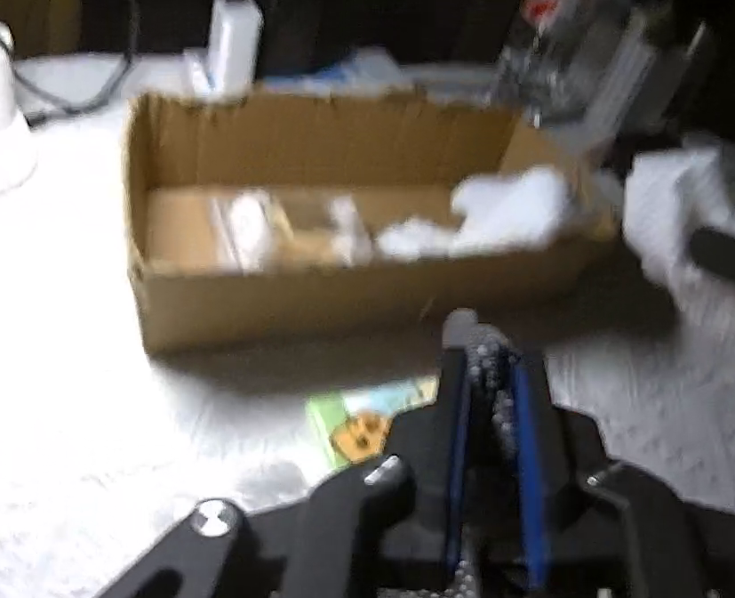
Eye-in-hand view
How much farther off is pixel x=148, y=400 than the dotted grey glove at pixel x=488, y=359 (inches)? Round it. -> 4
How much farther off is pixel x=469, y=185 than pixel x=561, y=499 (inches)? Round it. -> 10
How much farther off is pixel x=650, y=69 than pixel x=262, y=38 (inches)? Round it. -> 4
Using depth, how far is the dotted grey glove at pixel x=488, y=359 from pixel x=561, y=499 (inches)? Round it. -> 2
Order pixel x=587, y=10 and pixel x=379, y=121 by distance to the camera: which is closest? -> pixel x=379, y=121
